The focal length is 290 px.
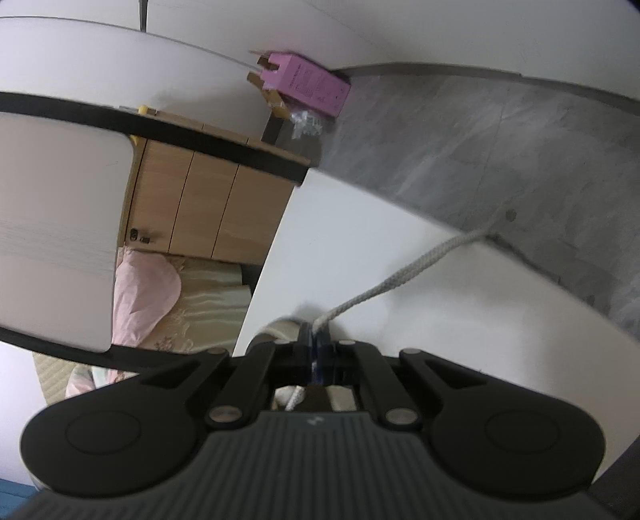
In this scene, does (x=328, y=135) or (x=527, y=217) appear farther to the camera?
(x=328, y=135)

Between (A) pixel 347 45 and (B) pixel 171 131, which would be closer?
(B) pixel 171 131

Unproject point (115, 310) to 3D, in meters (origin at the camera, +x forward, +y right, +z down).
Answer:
(0.758, -0.598, 0.159)

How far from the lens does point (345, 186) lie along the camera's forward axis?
10.39 inches

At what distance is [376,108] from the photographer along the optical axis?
810 millimetres

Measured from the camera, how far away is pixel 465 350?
0.497ft

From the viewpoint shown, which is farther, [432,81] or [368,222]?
[432,81]

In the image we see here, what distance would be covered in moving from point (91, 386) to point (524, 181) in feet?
4.526

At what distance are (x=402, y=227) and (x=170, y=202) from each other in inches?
29.72

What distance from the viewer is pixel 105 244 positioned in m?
0.272

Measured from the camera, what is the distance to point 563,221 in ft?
1.289

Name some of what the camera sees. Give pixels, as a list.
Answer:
- grey lace (400,280)

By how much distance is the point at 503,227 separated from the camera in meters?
0.494

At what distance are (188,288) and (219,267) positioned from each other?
0.196m

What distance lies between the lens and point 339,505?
3.4 centimetres

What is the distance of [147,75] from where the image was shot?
2.943ft

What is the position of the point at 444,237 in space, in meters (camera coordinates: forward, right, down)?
(0.175, 0.083, -0.013)

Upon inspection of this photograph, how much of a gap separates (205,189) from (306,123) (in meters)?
0.376
